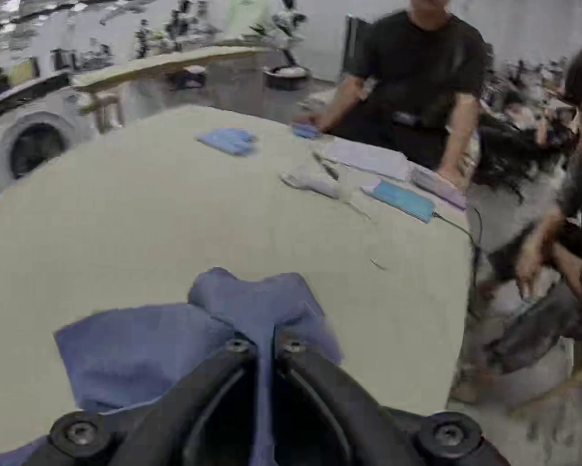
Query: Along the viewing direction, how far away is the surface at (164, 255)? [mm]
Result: 361
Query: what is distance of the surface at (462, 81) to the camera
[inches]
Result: 24.6
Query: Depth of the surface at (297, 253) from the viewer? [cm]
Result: 39.5
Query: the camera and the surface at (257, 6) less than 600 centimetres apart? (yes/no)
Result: Yes
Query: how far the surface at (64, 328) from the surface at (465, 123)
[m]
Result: 1.054
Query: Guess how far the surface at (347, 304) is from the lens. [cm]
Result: 33.3
